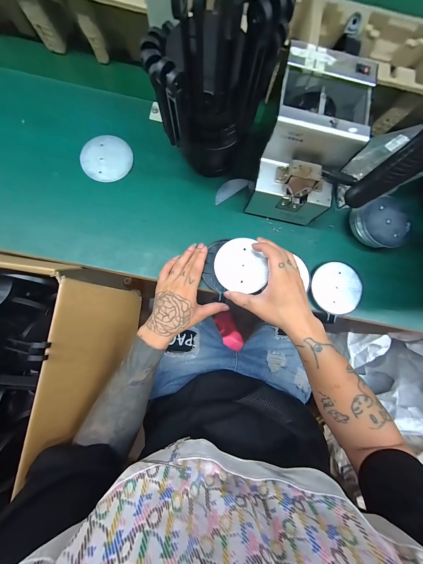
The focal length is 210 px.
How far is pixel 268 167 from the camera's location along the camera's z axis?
1.054ft

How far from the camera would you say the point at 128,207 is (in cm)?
38.8

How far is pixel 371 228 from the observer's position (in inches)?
14.54

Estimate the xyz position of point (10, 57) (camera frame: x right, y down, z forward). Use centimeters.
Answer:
(-42.7, -47.8, 43.8)

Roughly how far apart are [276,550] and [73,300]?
0.359 m

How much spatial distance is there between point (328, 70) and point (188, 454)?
52.6 cm

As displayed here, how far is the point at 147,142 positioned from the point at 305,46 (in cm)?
28.2

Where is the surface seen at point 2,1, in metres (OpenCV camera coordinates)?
(-0.369, -0.494, 0.363)

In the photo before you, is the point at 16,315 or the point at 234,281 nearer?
the point at 234,281

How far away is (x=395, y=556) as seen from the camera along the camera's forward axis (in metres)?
0.165

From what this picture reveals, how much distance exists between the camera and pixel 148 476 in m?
0.217

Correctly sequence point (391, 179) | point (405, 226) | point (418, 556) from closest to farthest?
1. point (418, 556)
2. point (391, 179)
3. point (405, 226)

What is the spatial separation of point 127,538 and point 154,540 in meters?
0.023

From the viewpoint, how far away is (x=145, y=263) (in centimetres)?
36.9

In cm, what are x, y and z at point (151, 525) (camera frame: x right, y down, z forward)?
(-5.0, 20.5, 17.3)

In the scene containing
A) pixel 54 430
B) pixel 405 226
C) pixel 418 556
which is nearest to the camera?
pixel 418 556

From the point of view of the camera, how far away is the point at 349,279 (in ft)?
1.251

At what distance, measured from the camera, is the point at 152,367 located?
329 mm

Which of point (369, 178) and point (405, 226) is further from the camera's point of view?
point (405, 226)

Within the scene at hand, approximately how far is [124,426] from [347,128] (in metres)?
0.514

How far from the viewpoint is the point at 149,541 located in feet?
0.533

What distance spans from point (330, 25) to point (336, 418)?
66.1cm

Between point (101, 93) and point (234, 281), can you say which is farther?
point (101, 93)
